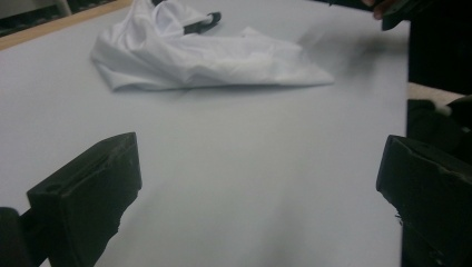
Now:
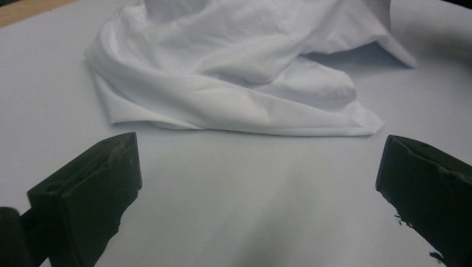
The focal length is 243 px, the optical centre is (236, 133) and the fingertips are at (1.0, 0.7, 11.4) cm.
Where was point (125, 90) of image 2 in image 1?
[120, 69]
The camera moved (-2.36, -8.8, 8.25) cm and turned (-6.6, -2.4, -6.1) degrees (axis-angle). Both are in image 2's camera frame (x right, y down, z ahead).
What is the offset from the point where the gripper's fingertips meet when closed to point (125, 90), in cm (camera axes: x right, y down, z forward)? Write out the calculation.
In image 1: (120, 69)
Lens distortion: small
Corrected for the turn = (120, 69) rotated by (6.6, 2.4, 6.1) degrees = (137, 28)
Parallax in y = 28 - 90 = -62 px
Pixels from centre = 28 - 133 = -105 px
Depth = (focal length * move down - pixels from centre * move ahead) / parallax = (243 * (-8.8) - (-105) * 8.25) / (-62) = (-2138.4 - (-866.25)) / (-62) = -1272.15 / (-62) = 20.5 cm
Right of the camera = (x - centre x) * depth / focal length = (125 - 236) * 20.5 / 243 = -9.4 cm
Down from the camera = (y - centre y) * depth / focal length = (90 - 133) * 20.5 / 243 = -3.6 cm
Offset = (right, down, depth) - fingertips = (-9.4, -3.6, 20.5) - (1.0, 0.7, 11.4) = (-10.4, -4.3, 9.1) cm
Between the fingers? no
